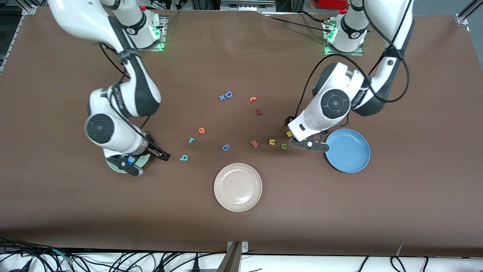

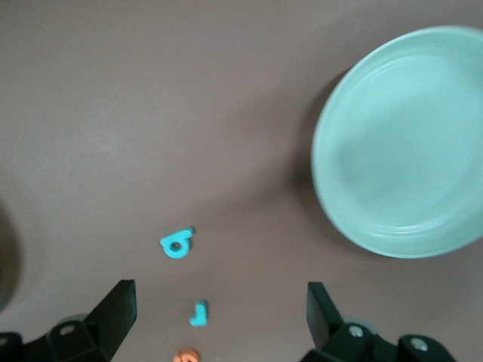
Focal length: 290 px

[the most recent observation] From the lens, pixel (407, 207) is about 28.3 centimetres away.
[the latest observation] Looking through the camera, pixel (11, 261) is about 29.3 centimetres away.
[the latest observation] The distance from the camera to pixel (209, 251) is 29.5 centimetres.
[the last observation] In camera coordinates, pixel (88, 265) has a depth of 29.6 centimetres.
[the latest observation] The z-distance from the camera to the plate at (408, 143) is 26.9 centimetres.
